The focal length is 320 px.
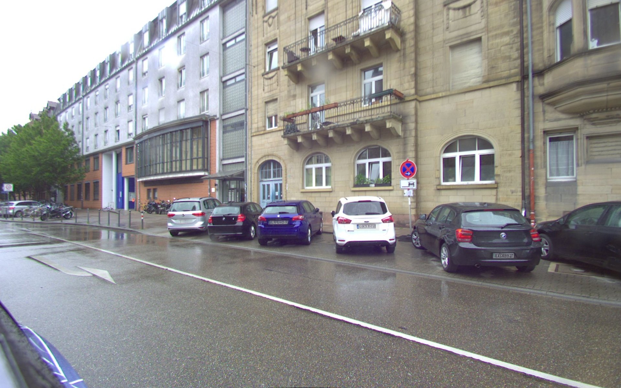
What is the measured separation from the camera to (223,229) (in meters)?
11.7

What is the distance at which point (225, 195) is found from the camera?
24.1m

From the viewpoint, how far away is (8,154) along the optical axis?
1898 inches

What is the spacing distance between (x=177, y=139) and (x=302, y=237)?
21.6 meters

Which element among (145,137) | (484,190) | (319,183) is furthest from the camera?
(145,137)

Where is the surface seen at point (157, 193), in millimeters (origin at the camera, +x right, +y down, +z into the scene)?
(-13663, 76, 29878)

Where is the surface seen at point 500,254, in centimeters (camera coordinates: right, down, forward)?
(366, 112, 606)

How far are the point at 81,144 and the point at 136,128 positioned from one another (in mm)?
19150

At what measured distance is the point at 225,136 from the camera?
77.9ft

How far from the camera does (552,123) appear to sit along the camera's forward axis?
35.5 ft

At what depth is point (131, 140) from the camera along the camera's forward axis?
3427cm

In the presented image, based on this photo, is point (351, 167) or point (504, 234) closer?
point (504, 234)

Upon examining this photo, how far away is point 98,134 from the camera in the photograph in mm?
41251

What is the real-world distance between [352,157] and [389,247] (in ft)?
25.1

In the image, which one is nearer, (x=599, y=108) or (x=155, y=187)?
(x=599, y=108)

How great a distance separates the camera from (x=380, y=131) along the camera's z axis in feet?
47.6

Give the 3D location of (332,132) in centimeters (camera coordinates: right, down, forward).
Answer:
(125, -276, 1520)

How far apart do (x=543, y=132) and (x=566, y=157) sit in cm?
110

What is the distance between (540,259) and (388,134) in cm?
911

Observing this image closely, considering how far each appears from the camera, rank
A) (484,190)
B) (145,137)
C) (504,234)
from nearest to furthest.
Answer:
(504,234) < (484,190) < (145,137)

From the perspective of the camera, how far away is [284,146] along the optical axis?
62.7ft

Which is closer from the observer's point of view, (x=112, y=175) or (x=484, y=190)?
(x=484, y=190)

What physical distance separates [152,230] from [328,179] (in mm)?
9613
